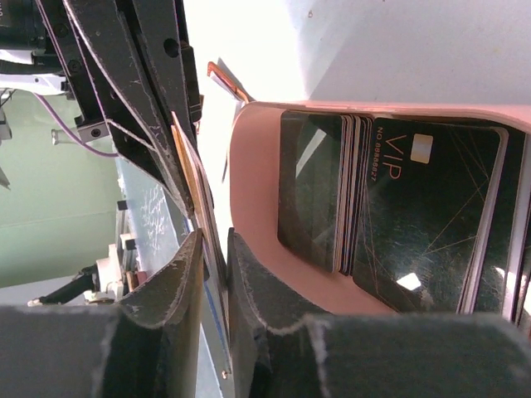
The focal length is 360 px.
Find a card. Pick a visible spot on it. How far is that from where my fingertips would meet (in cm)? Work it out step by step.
Where the fingertips would meet: at (214, 239), depth ≈ 14.9 cm
Card: at (434, 161), depth ≈ 13.7 cm
Forward = object depth − fingertip depth = 13.7 − 14.9 = -1.2 cm
Right of the fingertips ≈ 8.5 cm
Down from the fingertips ≈ -3.1 cm
Straight-line distance = √(forward² + right² + down²) = √((-1.2)² + 8.5² + (-3.1)²) = 9.1 cm
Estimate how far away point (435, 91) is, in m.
0.15
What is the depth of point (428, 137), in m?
0.14
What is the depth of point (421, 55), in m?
0.15
